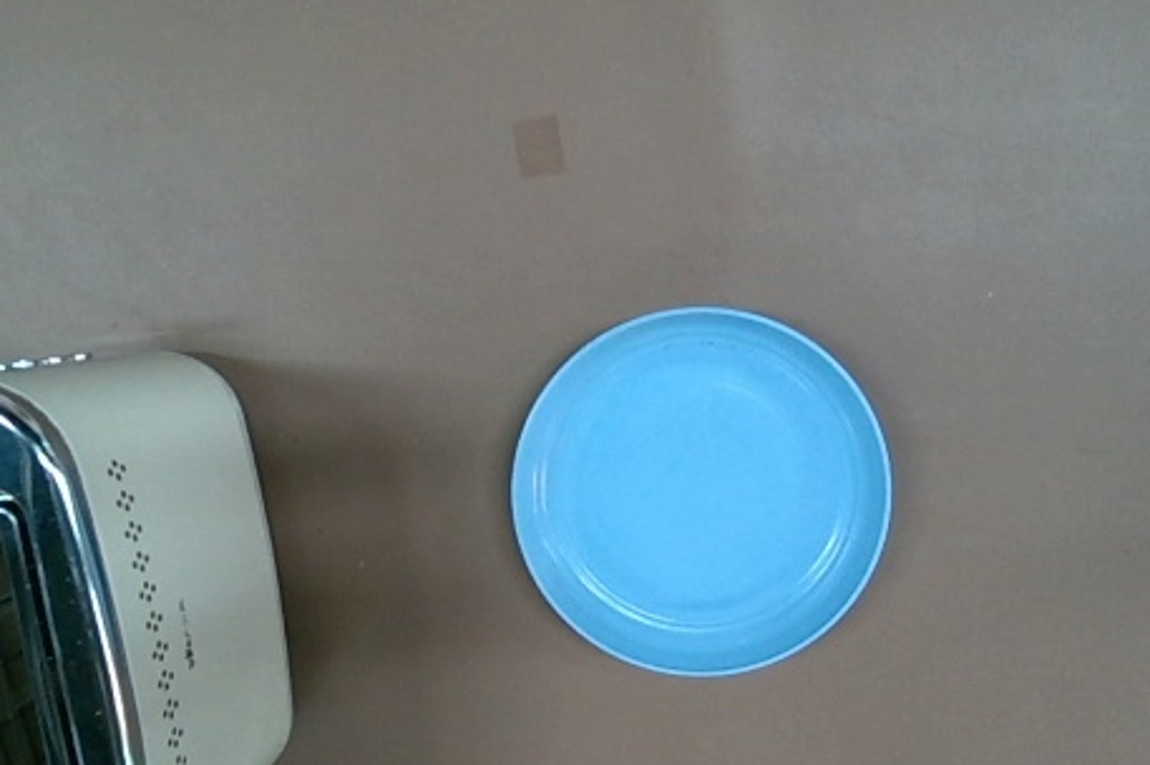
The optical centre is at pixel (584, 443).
Give the 3D coordinates of the toaster relative to the camera origin, in millimetres, with the axis convention x forward, y right, z up.
[370, -202, -25]
